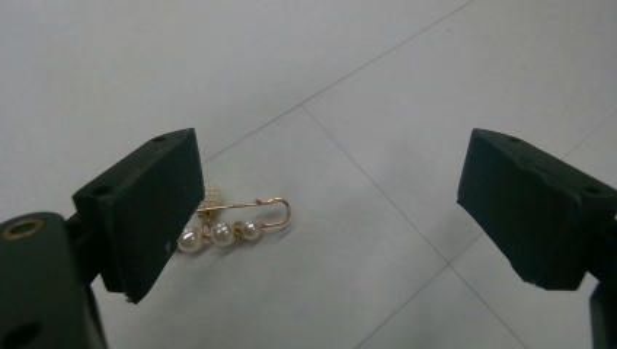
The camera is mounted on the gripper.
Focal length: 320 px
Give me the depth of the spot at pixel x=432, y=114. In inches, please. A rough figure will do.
6 inches
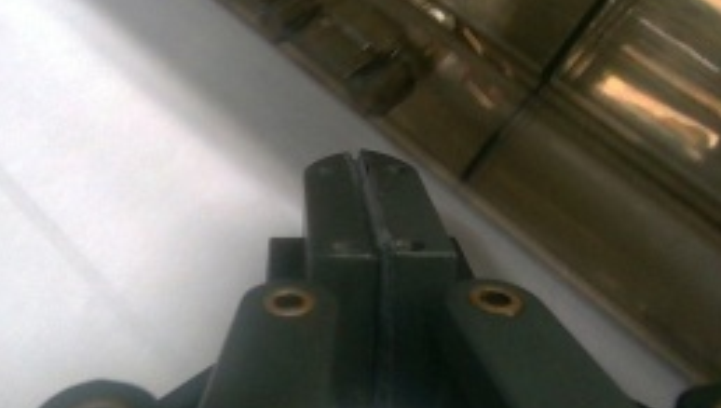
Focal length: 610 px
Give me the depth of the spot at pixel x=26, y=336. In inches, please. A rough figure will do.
4 inches
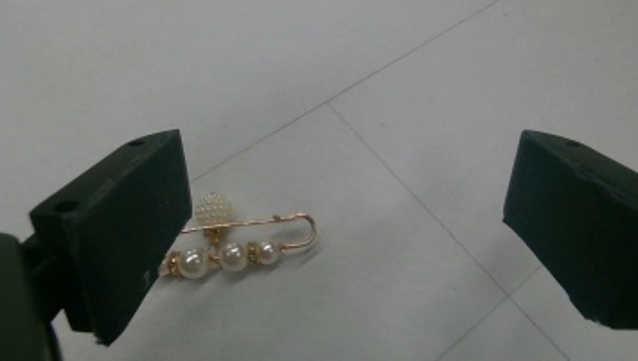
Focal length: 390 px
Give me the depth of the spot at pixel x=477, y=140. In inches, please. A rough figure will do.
6 inches
